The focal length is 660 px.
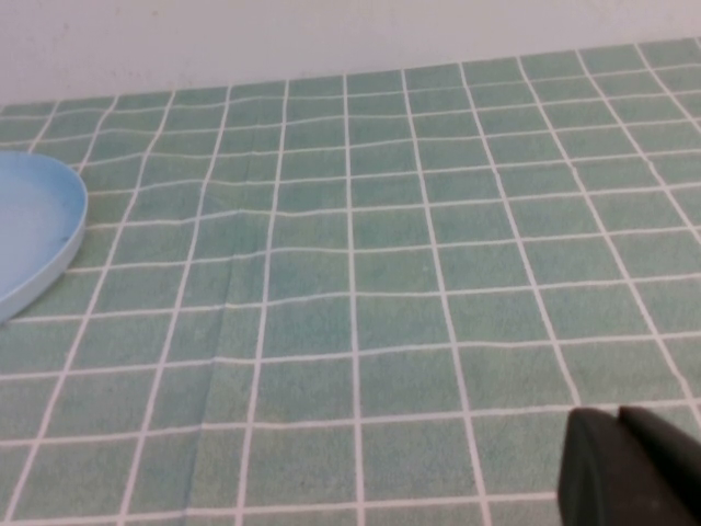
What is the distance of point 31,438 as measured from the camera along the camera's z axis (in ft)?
1.04

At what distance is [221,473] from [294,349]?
2.95 inches

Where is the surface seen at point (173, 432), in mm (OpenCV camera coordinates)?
(-80, 77, 315)

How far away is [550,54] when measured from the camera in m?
0.57

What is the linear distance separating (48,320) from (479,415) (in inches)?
9.43

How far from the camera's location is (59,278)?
0.40 metres

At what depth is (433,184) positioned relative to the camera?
0.44m

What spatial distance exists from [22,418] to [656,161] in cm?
41.1

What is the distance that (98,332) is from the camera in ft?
1.19

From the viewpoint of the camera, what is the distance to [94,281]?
39.4cm

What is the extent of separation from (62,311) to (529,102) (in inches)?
14.34

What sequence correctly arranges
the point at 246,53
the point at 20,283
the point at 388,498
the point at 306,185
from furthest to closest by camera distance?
the point at 246,53 → the point at 306,185 → the point at 20,283 → the point at 388,498

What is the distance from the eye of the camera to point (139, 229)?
0.43 meters

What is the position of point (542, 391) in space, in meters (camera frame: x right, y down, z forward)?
(0.096, 0.058, 0.318)

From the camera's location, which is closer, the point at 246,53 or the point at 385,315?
the point at 385,315

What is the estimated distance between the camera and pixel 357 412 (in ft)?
1.04

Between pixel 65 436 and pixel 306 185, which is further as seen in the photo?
pixel 306 185

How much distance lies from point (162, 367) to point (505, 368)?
174 millimetres

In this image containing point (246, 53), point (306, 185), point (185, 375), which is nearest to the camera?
point (185, 375)

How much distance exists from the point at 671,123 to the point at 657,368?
23.0 cm

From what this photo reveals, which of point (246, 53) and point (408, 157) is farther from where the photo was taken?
point (246, 53)

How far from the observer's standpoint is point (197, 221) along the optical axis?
1.413 feet

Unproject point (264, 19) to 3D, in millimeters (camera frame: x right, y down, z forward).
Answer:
(-62, -202, 533)
